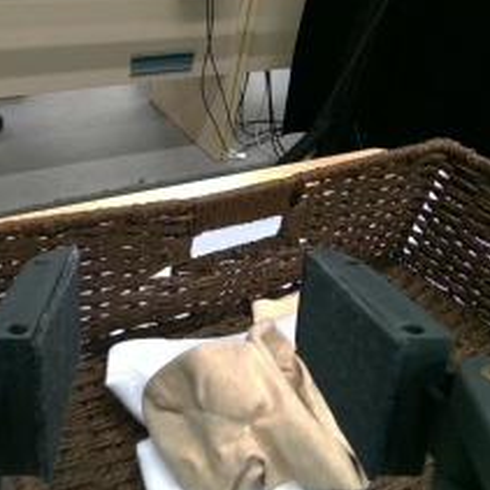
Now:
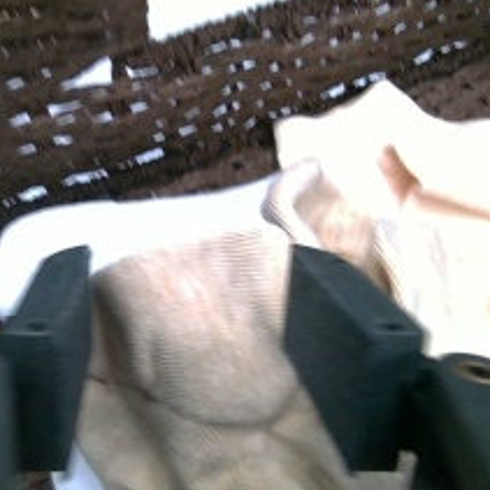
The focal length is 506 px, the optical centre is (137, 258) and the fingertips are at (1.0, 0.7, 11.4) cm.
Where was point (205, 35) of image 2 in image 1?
[216, 257]
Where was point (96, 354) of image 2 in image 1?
[173, 396]
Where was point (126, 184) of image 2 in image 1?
[169, 330]
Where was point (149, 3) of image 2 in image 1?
[193, 244]
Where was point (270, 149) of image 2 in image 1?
[249, 316]
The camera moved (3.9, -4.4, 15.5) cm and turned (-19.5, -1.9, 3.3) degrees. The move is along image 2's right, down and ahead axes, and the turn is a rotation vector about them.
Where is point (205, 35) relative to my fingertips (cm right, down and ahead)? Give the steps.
Same point in image 1: (216, 257)
Lens distortion: small
With the camera's turn undone = (216, 257) rotated by (19.5, 1.9, -3.3) degrees = (234, 72)
Shift in y = 72 − 35 = 37 px
Pixels from centre = 72 − 258 = -186 px
Depth = (focal length × move down − pixels from centre × move ahead) ÷ shift = (506 × (-4.4) − (-186) × 15.5) ÷ 37 = (-2226.4 − (-2883)) ÷ 37 = 656.6 ÷ 37 = 17.7 cm
Right of the camera = (x − centre x) × depth ÷ focal length = (205 − 137) × 17.7 ÷ 506 = 2.4 cm
Down from the camera = (y − centre y) × depth ÷ focal length = (35 − 258) × 17.7 ÷ 506 = -7.8 cm
Offset = (right, down, depth) − fingertips = (2.4, -7.8, 17.7) − (1.0, 0.7, 11.4) = (1.4, -8.5, 6.3) cm
Would the fingertips close on that exact spot? no
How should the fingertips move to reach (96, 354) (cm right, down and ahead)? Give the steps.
Same point in image 1: (173, 396)
Lens distortion: small
With the camera's turn undone = (173, 396) rotated by (19.5, 1.9, -3.3) degrees = (191, 218)
Shift in y = 218 − 354 = -136 px
Pixels from centre = 218 − 258 = -40 px
Depth = (focal length × move down − pixels from centre × move ahead) ÷ shift = (506 × (-4.4) − (-40) × 15.5) ÷ (-136) = (-2226.4 − (-620)) ÷ (-136) = -1606.4 ÷ (-136) = 11.8 cm
Right of the camera = (x − centre x) × depth ÷ focal length = (96 − 137) × 11.8 ÷ 506 = -1.0 cm
Down from the camera = (y − centre y) × depth ÷ focal length = (354 − 258) × 11.8 ÷ 506 = 2.2 cm
Offset = (right, down, depth) − fingertips = (-1.0, 2.2, 11.8) − (1.0, 0.7, 11.4) = (-2.0, 1.5, 0.4) cm
Would the fingertips close on that exact spot? maybe
